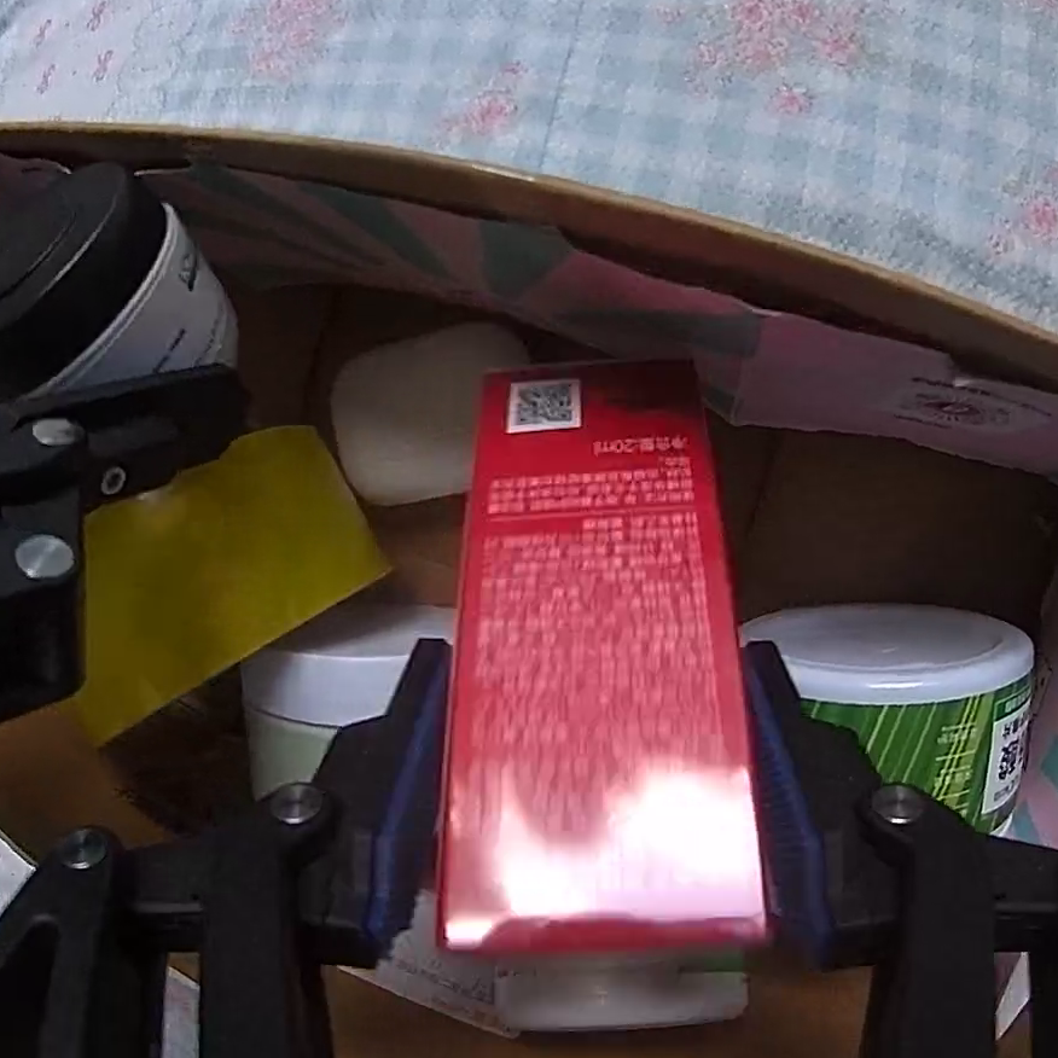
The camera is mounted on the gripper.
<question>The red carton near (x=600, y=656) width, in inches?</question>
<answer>1.5 in</answer>
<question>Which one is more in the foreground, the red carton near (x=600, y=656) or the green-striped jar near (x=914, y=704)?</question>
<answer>The red carton</answer>
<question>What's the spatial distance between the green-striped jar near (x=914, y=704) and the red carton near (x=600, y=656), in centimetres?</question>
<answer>6.2 cm</answer>
